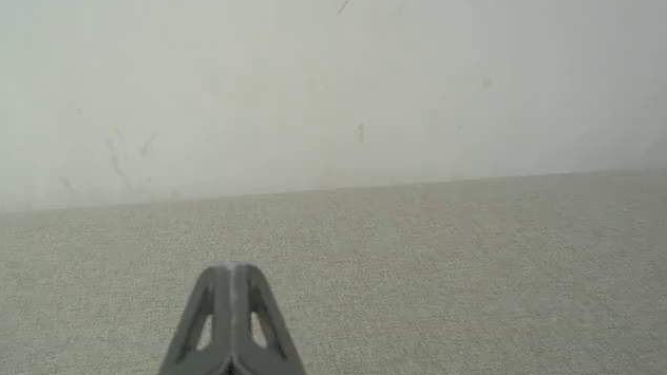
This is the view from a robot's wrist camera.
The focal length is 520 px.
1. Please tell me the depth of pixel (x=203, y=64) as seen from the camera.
About 50.7 cm
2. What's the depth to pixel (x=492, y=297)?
About 32.3 cm
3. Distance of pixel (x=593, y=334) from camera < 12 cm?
No
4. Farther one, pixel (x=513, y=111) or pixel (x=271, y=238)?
Pixel (x=513, y=111)
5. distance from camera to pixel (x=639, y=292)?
About 33.6 cm
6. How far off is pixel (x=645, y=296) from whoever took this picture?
About 33.3 cm
